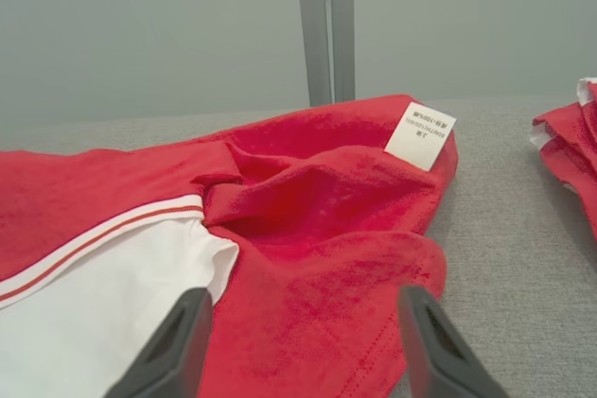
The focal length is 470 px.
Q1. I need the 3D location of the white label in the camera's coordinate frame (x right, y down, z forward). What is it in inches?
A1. [2.8, -2.7, 9.4]

